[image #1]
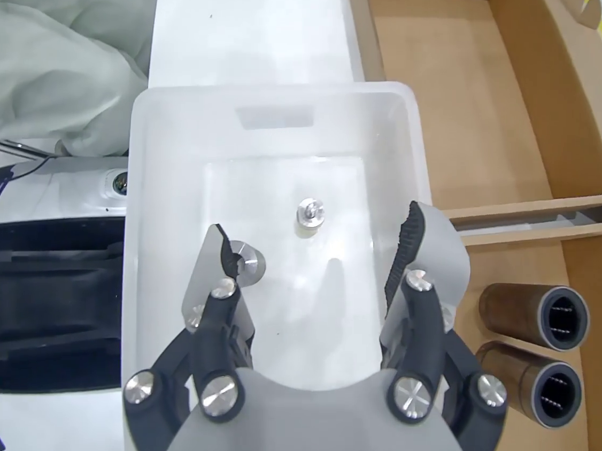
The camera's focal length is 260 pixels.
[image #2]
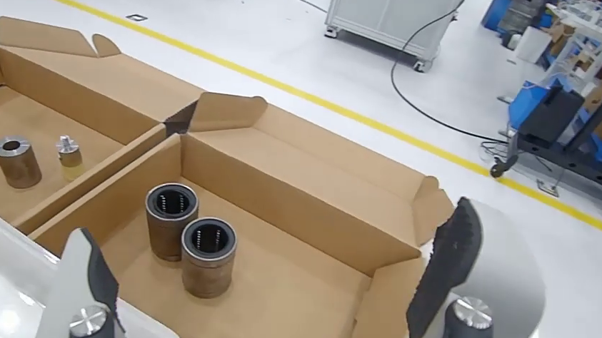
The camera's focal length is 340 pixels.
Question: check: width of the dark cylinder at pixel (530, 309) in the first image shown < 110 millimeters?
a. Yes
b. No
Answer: a. Yes

